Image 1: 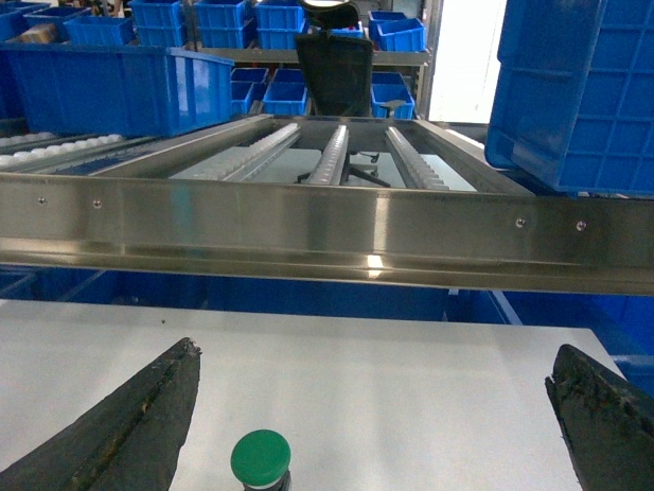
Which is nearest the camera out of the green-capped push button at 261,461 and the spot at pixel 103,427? The spot at pixel 103,427.
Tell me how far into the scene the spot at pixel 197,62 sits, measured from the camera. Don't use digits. One hundred centimetres.
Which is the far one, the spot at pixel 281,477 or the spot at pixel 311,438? The spot at pixel 311,438.
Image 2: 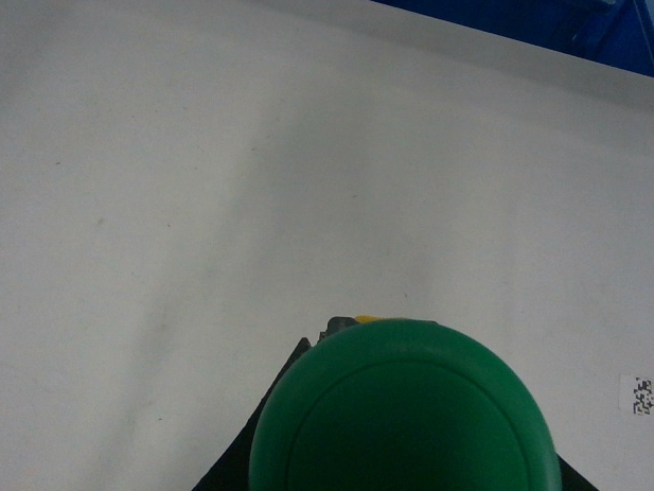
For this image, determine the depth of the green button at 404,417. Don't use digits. Six centimetres.
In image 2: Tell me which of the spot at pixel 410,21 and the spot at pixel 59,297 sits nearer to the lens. The spot at pixel 59,297.
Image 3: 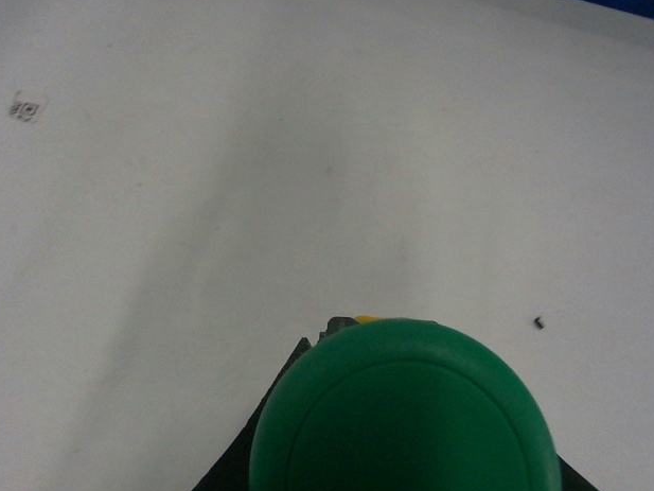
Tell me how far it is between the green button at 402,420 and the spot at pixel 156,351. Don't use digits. Sixteen centimetres.
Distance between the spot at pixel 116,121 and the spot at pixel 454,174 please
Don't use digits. Twenty centimetres.
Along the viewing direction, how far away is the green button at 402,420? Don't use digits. Six centimetres.
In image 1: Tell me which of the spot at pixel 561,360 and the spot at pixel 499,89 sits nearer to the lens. The spot at pixel 561,360.
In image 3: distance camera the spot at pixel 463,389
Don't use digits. Six centimetres.
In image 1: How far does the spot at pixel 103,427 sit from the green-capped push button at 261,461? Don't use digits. Twenty-two centimetres.
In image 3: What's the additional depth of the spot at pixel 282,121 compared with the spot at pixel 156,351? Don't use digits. Seven centimetres.
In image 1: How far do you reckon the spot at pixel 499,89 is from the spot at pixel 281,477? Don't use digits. Forty-three centimetres.
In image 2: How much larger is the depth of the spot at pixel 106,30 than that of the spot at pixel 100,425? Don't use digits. Ten centimetres.
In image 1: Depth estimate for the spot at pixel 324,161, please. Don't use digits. Seventy-two centimetres.
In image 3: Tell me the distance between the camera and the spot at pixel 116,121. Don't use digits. Twenty-five centimetres.
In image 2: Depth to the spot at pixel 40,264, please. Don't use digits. Twenty-one centimetres.
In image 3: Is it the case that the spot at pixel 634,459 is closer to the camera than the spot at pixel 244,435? No.
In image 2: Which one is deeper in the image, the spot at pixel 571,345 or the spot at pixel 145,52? The spot at pixel 145,52.
